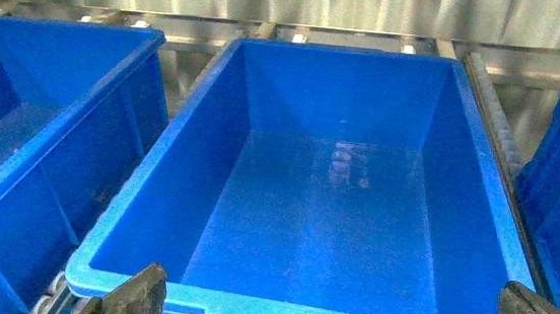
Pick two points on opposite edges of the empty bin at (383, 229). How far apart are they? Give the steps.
Actual span ≈ 35.0 cm
Opposite edges: (132, 176), (524, 259)
Span in pixels = √((524 − 132)² + (259 − 176)²) = 401 px
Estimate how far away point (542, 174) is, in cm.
53.9
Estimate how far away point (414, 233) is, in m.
0.570
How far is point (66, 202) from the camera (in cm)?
46.2
